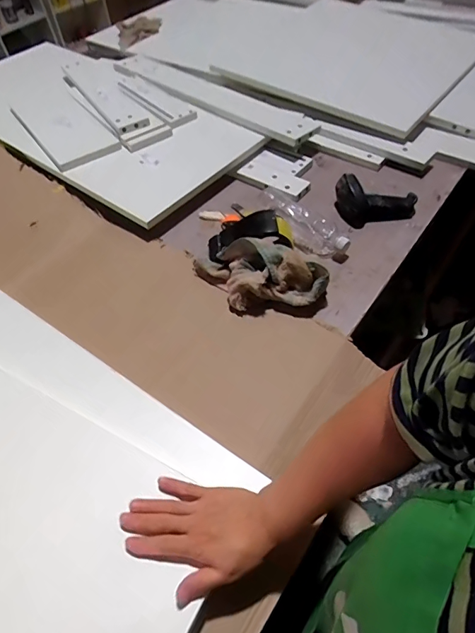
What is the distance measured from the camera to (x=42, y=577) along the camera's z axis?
0.592 m

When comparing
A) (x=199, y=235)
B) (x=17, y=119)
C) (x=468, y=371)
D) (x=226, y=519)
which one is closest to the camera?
(x=468, y=371)

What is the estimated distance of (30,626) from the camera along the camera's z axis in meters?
0.560

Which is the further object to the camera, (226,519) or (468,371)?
(226,519)

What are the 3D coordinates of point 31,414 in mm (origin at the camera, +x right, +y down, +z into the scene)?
(-308, 146, 632)

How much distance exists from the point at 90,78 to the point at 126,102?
0.559 ft

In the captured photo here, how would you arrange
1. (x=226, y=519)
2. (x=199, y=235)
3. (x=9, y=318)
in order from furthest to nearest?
(x=199, y=235), (x=9, y=318), (x=226, y=519)

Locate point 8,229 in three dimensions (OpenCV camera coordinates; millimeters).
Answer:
(-488, -186, 901)

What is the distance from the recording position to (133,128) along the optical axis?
3.305ft

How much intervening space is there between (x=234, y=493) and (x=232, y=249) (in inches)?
16.57

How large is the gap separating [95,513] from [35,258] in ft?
1.694

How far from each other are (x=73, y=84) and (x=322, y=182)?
0.740m

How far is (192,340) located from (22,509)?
350 millimetres

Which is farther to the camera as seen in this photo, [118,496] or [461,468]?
[118,496]

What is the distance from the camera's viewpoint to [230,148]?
1.015 m

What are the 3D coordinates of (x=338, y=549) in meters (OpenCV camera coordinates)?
(0.282, 0.648, 1.176)

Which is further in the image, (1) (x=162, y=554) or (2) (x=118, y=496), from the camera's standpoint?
(2) (x=118, y=496)

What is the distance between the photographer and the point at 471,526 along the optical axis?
0.207 meters

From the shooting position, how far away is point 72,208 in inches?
36.65

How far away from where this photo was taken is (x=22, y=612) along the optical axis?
0.565m

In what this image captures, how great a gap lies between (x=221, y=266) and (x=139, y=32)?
3.447 feet

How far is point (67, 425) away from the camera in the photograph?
0.648 meters

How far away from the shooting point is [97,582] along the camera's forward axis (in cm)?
61.3
